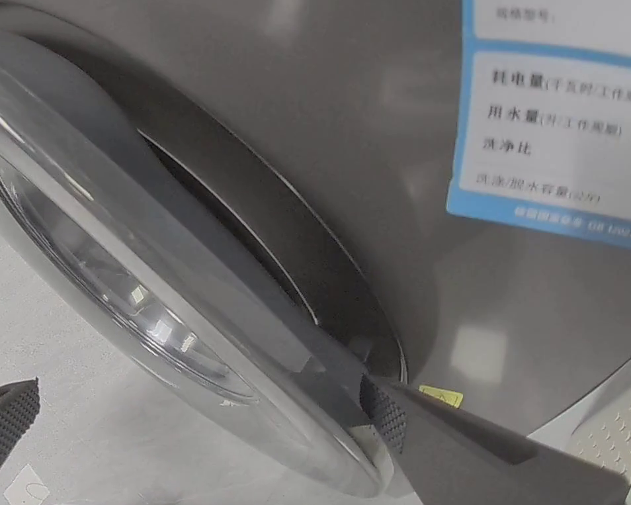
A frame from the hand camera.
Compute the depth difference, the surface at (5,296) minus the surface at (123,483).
12.5 inches more distance.
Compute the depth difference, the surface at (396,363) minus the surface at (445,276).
1.8 inches more distance.
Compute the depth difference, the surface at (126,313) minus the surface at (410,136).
12.1 inches more distance.
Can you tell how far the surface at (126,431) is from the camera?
Depth: 23.4 inches.
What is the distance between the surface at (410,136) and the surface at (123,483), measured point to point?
Around 29.5 inches.
